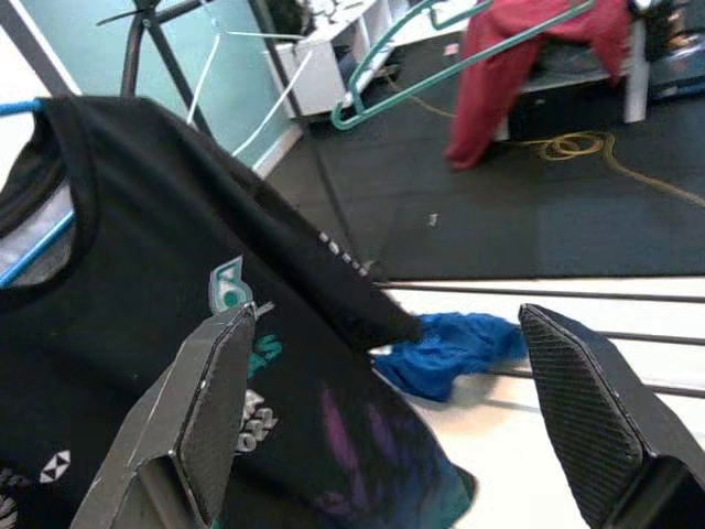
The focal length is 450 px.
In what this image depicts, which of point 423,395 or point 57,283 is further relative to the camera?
point 423,395

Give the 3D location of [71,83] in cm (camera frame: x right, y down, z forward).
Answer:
(-81.8, -49.1, 128.7)

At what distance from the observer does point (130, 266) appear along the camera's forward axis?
0.29m

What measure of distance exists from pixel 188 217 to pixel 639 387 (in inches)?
11.13

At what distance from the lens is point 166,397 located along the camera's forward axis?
0.08m

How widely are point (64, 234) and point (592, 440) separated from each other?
29.7cm

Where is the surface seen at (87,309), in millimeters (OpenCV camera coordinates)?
(-165, 35, 274)

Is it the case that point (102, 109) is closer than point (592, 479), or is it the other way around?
point (592, 479)

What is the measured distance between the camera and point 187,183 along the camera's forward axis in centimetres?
30.6

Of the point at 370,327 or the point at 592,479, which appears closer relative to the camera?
the point at 592,479

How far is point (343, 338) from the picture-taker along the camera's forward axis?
0.42 metres

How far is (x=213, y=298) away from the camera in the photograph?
319mm

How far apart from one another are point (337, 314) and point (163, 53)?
52.9 cm

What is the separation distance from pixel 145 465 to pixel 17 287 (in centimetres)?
25.0

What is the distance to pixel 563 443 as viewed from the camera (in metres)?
0.09

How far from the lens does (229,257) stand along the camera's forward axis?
32.6cm

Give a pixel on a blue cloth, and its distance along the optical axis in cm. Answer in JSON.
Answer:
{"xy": [445, 351], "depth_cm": 90.5}

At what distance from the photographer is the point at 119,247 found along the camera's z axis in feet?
0.93
